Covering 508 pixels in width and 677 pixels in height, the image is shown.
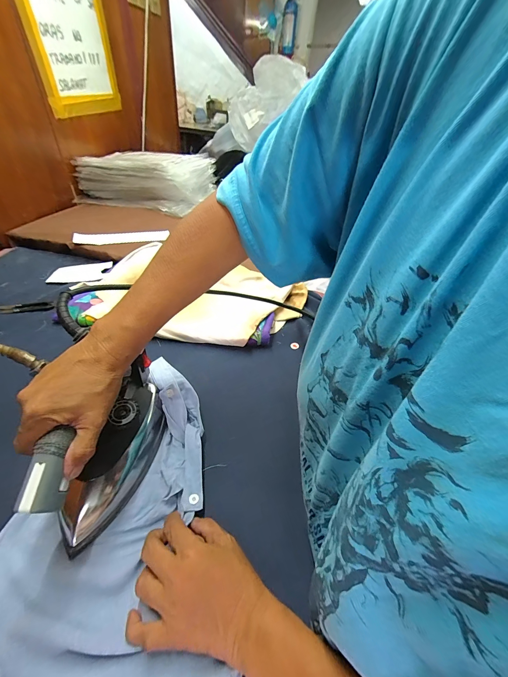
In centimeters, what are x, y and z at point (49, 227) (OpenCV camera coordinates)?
(-54.3, -29.3, 73.8)

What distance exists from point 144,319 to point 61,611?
266mm

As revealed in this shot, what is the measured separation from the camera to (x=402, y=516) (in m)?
0.138

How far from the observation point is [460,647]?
0.113m

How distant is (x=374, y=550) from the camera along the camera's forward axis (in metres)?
0.148

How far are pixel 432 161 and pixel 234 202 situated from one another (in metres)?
0.168

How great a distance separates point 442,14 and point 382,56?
2.8cm

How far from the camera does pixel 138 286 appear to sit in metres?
0.275

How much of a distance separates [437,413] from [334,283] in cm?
11.8

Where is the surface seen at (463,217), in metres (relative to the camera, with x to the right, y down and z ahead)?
(0.097, -0.056, 0.129)

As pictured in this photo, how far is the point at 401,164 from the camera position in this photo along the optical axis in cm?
15.9

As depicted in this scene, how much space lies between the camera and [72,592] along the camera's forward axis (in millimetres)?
254

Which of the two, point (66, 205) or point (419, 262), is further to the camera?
point (66, 205)

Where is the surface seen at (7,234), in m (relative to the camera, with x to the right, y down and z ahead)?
(-0.621, -0.263, 0.702)

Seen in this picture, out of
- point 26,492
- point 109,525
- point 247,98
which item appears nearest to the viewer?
point 26,492

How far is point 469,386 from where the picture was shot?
12.2cm

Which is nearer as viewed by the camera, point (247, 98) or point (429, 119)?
point (429, 119)

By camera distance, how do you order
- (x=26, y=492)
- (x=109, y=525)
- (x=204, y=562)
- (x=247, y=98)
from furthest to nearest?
1. (x=247, y=98)
2. (x=109, y=525)
3. (x=204, y=562)
4. (x=26, y=492)

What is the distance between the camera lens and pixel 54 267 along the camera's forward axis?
64.5 centimetres

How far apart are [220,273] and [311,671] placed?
32.7 centimetres

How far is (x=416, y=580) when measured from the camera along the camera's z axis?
132 mm

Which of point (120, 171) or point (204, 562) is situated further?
point (120, 171)
